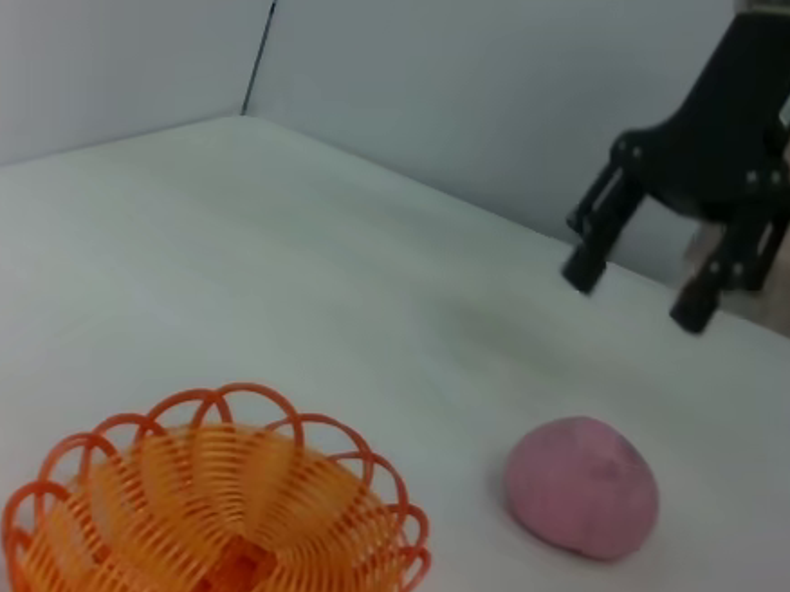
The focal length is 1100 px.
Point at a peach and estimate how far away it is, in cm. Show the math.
Location: (583, 488)
Edge pixels: (545, 540), (622, 436)
Size in the image = √((622 - 545)² + (540 - 436)²) = 129 px
True size ≈ 5.5 cm
Depth = focal length · true size / size in the image = 1100 · 5.5 / 129 = 46.9 cm
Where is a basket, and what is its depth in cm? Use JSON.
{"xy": [213, 553], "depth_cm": 38.3}
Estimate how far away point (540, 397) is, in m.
0.60
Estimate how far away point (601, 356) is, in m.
0.67
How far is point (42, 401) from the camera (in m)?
0.47
